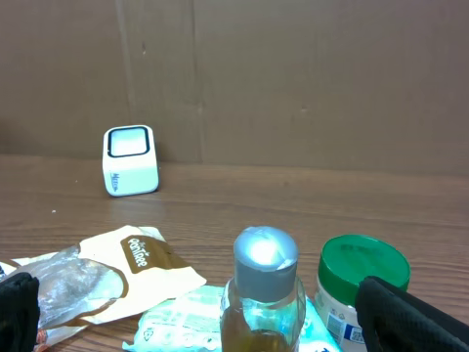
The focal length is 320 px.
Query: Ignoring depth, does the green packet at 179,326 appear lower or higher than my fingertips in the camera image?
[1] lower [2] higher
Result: 1
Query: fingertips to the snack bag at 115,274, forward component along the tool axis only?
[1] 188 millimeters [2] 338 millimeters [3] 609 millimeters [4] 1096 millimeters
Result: 1
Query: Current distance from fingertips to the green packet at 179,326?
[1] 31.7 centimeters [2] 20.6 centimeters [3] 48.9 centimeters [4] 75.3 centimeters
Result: 2
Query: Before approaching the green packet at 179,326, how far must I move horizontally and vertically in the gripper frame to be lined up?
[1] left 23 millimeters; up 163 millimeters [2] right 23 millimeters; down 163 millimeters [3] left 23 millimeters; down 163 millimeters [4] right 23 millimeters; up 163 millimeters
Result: 3
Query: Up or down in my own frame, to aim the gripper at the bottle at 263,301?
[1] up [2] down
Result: 2
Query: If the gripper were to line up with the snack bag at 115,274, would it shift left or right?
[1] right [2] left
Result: 2
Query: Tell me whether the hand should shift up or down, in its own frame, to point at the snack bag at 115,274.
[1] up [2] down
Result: 2
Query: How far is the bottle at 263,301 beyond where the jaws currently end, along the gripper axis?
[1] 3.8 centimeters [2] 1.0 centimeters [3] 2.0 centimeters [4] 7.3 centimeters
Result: 1
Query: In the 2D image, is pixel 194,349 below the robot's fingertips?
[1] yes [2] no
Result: 1
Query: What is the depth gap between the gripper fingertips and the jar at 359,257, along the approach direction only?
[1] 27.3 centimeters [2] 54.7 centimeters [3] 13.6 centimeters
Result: 3
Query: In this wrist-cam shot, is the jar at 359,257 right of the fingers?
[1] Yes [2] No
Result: 1
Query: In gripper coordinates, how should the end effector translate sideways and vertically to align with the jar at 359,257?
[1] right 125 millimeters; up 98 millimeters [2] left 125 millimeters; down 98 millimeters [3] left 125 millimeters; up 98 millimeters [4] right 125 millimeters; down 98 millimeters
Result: 4
